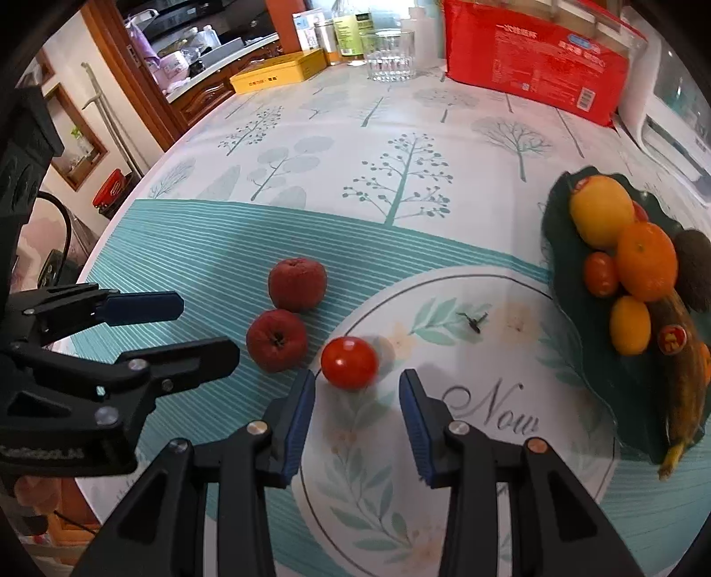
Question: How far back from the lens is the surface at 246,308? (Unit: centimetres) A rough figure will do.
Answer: 17 cm

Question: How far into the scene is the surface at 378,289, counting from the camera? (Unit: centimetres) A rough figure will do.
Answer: 16 cm

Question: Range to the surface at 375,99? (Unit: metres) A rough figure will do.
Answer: 0.28 m

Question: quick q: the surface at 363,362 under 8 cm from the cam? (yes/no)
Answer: No

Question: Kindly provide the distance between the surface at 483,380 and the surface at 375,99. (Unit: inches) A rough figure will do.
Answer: 14 in

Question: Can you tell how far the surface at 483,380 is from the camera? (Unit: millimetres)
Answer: 129 mm

